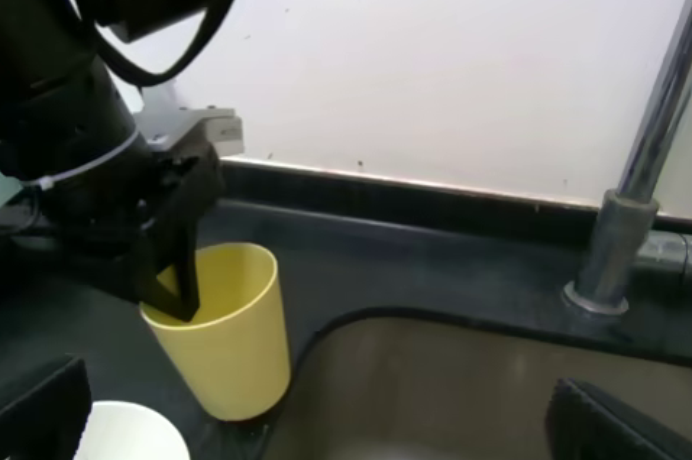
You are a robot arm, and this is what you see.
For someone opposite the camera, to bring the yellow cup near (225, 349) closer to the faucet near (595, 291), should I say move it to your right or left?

left

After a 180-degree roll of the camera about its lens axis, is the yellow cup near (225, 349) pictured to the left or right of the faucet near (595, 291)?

right

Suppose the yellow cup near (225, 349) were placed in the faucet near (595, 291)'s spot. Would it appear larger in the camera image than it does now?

no

